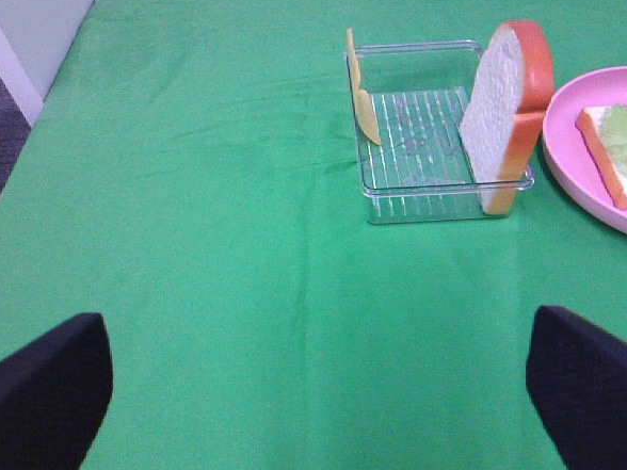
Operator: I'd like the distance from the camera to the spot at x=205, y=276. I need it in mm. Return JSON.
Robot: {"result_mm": 422}
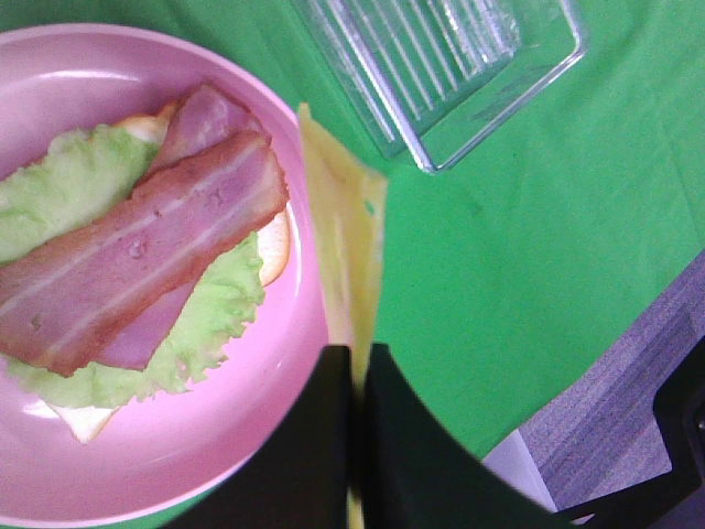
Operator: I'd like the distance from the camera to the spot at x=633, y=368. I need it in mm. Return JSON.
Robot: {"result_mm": 1587}
